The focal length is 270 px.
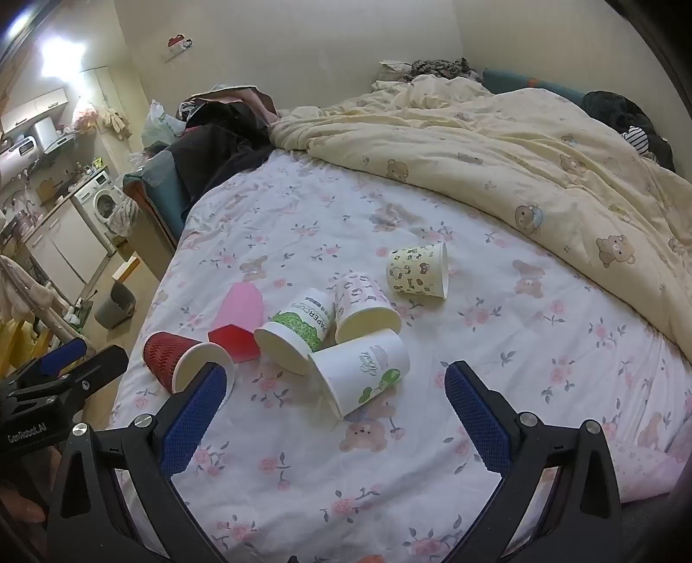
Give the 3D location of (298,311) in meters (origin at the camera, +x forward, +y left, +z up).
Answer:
(0.282, 0.039, -0.025)

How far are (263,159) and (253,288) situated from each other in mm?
697

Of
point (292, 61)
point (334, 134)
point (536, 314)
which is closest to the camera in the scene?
point (536, 314)

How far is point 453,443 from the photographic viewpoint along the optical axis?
0.630 ft

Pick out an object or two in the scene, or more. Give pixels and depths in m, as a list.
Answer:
- white cup [363,373]: 0.220 m

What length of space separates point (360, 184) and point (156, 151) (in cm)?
81.9

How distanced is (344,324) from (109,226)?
1.01 metres

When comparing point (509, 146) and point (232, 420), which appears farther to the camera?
point (509, 146)

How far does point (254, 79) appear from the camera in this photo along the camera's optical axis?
1206 mm

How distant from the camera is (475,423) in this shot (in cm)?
7.7

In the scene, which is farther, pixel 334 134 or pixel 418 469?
pixel 334 134

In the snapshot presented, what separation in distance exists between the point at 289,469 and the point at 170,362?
16.7 centimetres

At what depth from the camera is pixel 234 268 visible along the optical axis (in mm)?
456

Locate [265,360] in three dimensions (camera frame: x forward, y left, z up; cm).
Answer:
(31.6, 8.7, -8.9)

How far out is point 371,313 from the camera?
25.4 centimetres

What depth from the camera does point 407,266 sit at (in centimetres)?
30.8

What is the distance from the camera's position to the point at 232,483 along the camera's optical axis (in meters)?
0.20

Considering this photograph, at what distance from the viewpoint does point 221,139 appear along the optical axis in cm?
88.2
